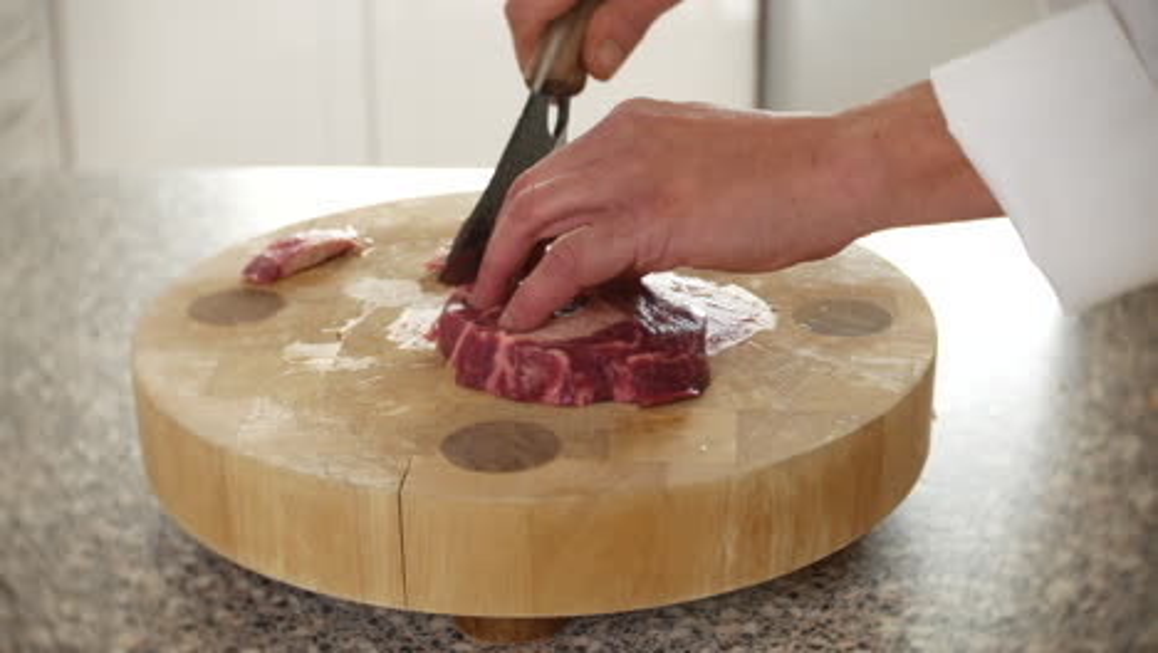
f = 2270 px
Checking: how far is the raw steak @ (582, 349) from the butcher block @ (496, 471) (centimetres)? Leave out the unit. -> 10.3
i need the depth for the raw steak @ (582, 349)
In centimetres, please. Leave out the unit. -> 114.1
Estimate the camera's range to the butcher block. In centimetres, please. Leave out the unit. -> 106.6
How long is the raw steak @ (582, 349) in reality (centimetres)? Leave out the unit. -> 13.4
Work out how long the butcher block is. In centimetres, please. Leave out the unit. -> 37.9
